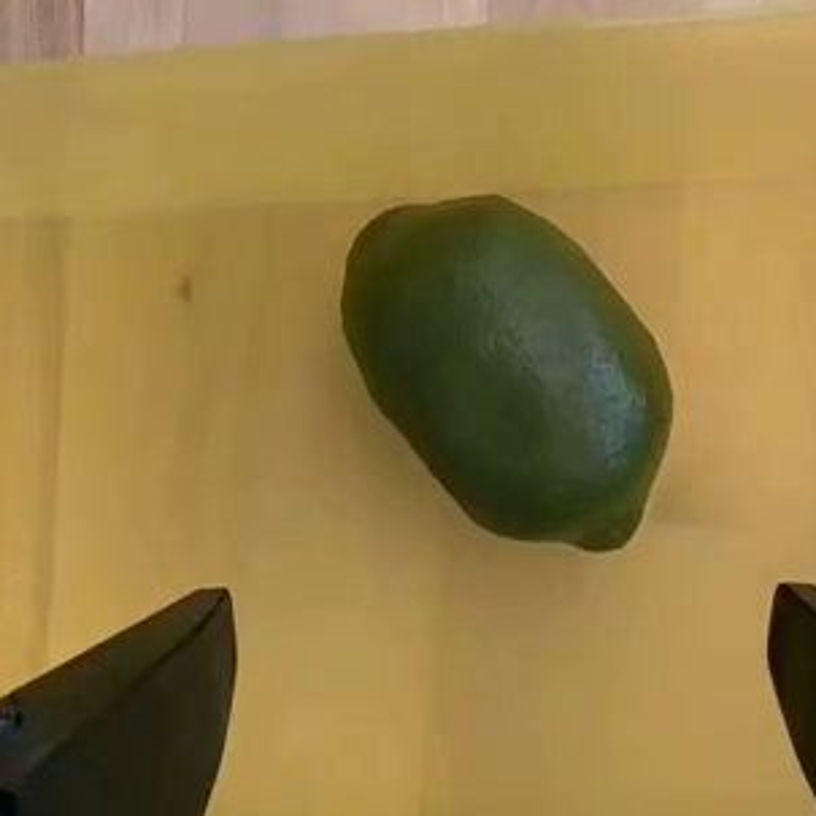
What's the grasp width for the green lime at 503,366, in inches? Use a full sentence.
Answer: For the green lime at 503,366, the width is 1.9 inches.
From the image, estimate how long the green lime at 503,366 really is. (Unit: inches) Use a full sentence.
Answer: The overall length of the green lime at 503,366 works out to 3.0 inches.
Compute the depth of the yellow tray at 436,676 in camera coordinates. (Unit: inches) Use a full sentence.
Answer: The photo places the yellow tray at 436,676 at a depth of 8.1 inches.
